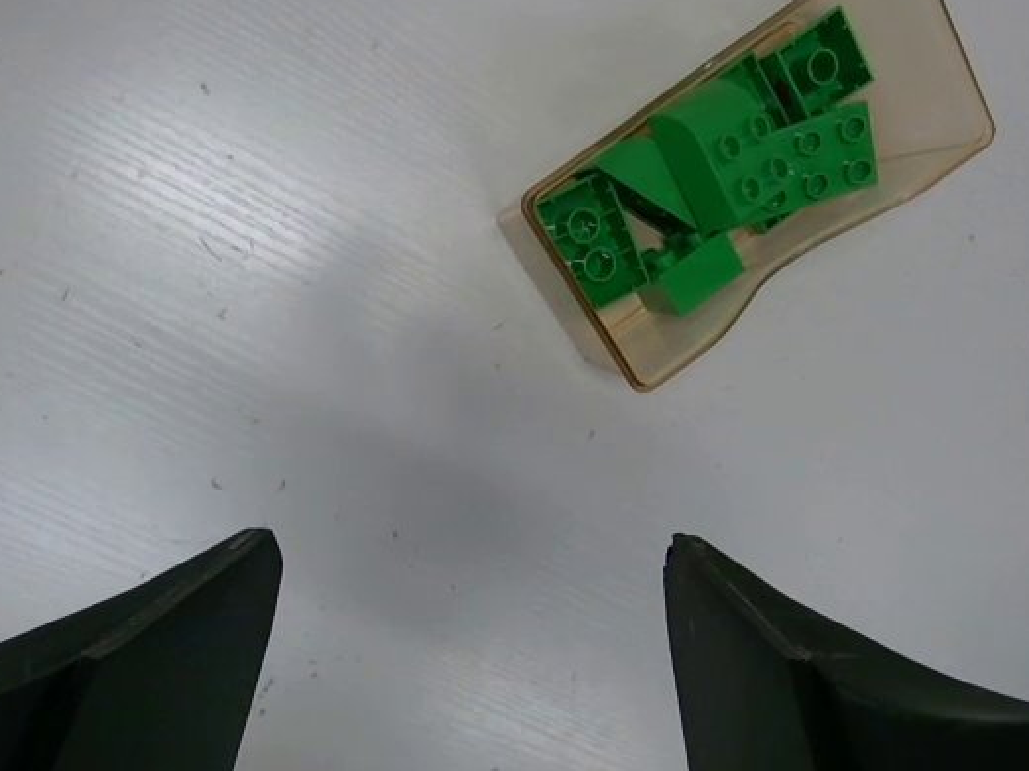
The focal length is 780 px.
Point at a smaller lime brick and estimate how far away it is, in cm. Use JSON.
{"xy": [689, 280], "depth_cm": 29.5}
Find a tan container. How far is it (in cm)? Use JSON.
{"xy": [929, 113], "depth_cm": 29.7}
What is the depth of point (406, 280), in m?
0.308
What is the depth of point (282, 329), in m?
0.304
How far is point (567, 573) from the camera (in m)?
0.351
